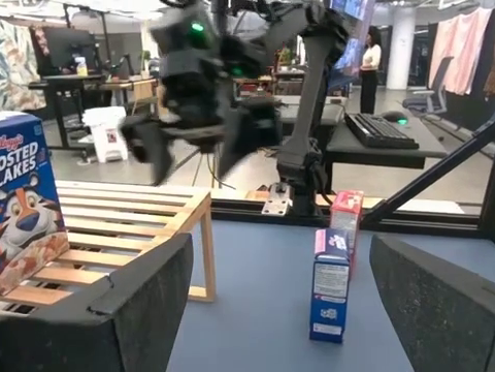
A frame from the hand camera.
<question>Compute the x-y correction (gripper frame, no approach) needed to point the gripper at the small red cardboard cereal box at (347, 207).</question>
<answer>right: 12.8 centimeters; down: 13.8 centimeters</answer>
